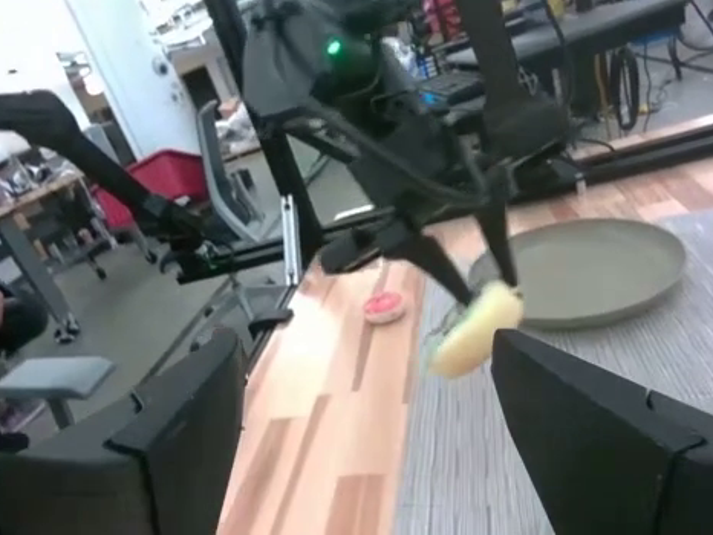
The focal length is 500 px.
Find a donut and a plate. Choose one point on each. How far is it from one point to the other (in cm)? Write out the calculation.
Donut: at (384, 308), depth ≈ 56.0 cm
Plate: at (602, 265), depth ≈ 49.9 cm
Offset across the image ≈ 21.8 cm
Depth offset = 56.0 − 49.9 = 6.1 cm
Distance = √(offset across the image² + depth offset²) = √(21.8² + 6.1²) = 22.6 cm
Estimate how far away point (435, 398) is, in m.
0.42
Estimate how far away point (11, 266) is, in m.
3.30
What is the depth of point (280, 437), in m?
0.44
